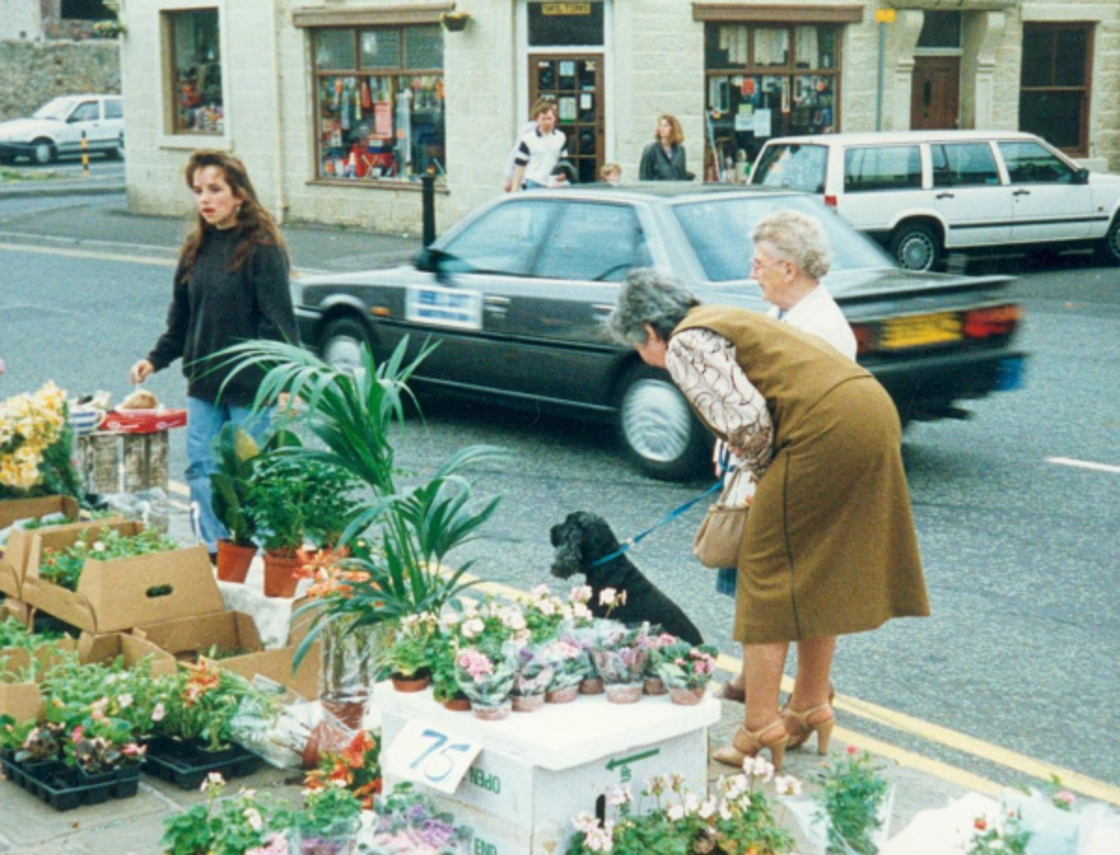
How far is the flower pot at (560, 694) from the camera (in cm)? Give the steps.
Edges: (546, 699), (578, 692)
Real span ≈ 8.2 cm
Apparent span = √((578 − 546)² + (699 − 692)²) = 33 px
Focal length ≈ 1670 px
Depth = focal length × real span ÷ apparent span = 1670 × 8.2 ÷ 33 = 415.0 cm
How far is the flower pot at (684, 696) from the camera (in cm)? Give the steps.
Edges: (668, 693), (704, 695)
Real span ≈ 8.7 cm
Apparent span = √((704 − 668)² + (695 − 693)²) = 36 px
Depth = focal length × real span ÷ apparent span = 1670 × 8.7 ÷ 36 = 403.6 cm
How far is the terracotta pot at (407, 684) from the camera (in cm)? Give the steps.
Edges: (390, 681), (430, 679)
Real span ≈ 9.9 cm
Apparent span = √((430 − 390)² + (681 − 679)²) = 40 px
Depth = focal length × real span ÷ apparent span = 1670 × 9.9 ÷ 40 = 413.3 cm
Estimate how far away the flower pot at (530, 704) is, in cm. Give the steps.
Edges: (512, 705), (545, 702)
Real span ≈ 7.9 cm
Apparent span = √((545 − 512)² + (705 − 702)²) = 33 px
Depth = focal length × real span ÷ apparent span = 1670 × 7.9 ÷ 33 = 399.8 cm
